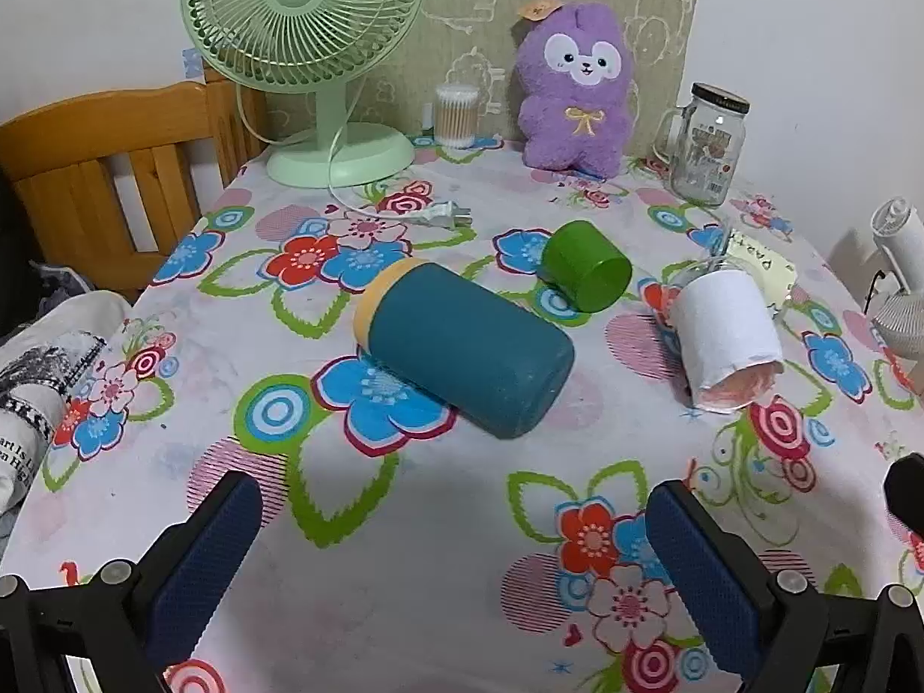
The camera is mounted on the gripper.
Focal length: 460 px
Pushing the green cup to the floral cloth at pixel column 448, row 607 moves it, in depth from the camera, closer
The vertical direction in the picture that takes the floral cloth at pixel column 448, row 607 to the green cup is up.
